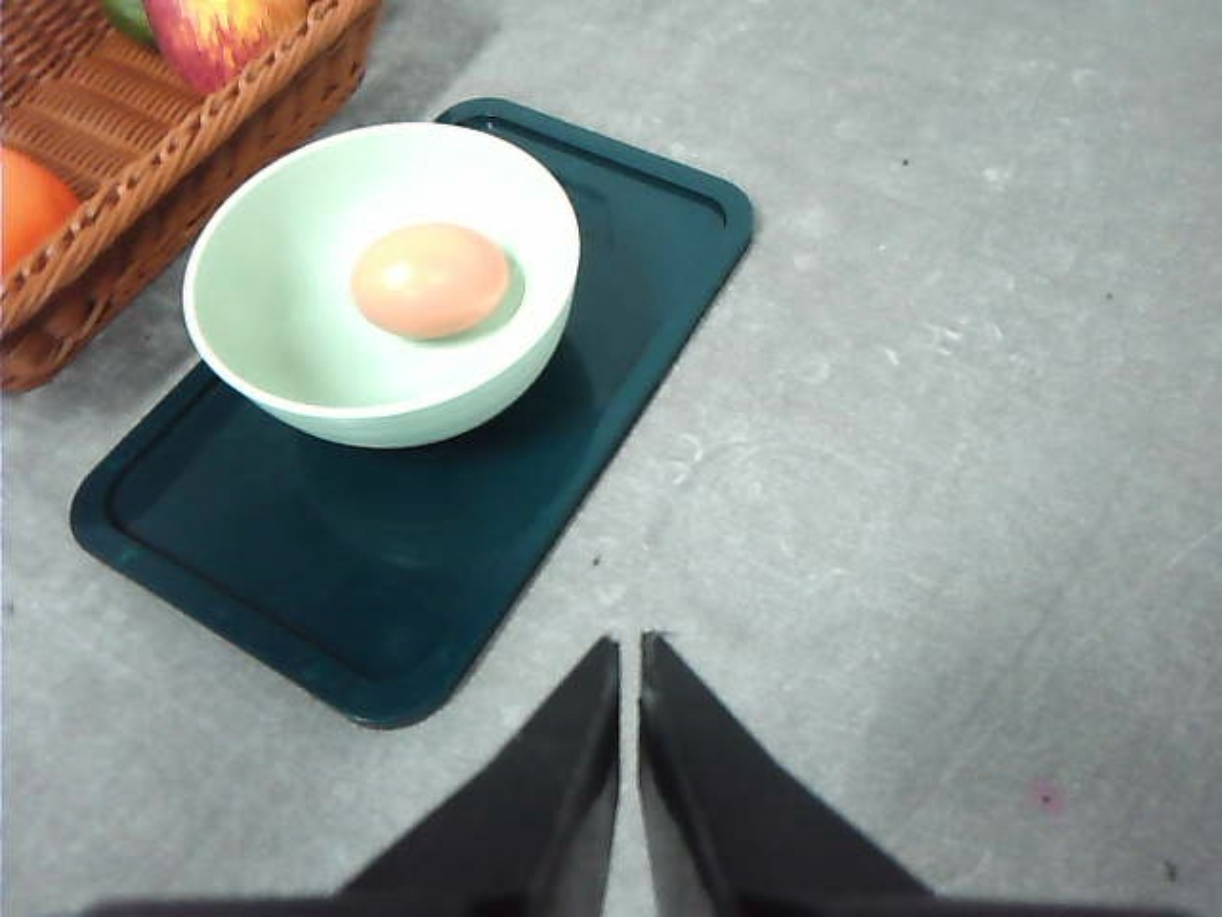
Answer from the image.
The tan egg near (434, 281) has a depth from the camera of 32 cm.
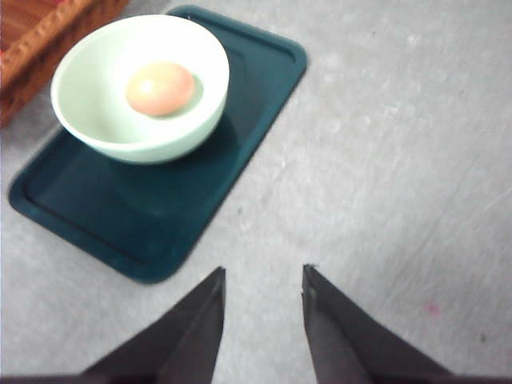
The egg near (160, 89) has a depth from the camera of 30 cm.
